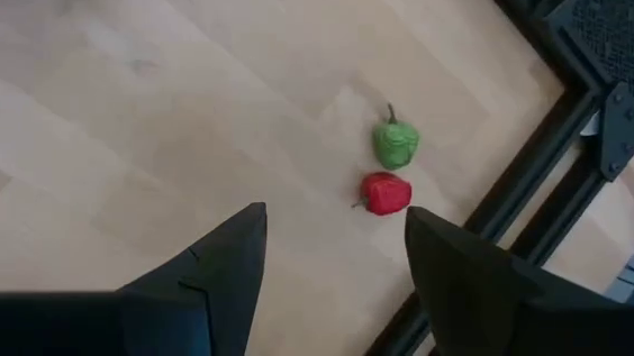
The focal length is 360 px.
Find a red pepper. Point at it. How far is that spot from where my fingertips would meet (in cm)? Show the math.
Where the fingertips would meet: pixel (341, 217), depth ≈ 10.9 cm
Red pepper: pixel (385, 188), depth ≈ 25.2 cm
Forward = object depth - fingertip depth = 25.2 - 10.9 = 14.3 cm
Right of the fingertips ≈ 4.4 cm
Down from the fingertips ≈ 0.4 cm
Distance = sqrt(forward^2 + right^2 + down^2) = sqrt(14.3^2 + 4.4^2 + 0.4^2) = 15.0 cm
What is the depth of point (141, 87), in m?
0.222
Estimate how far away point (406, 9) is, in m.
0.254
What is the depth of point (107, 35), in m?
0.213
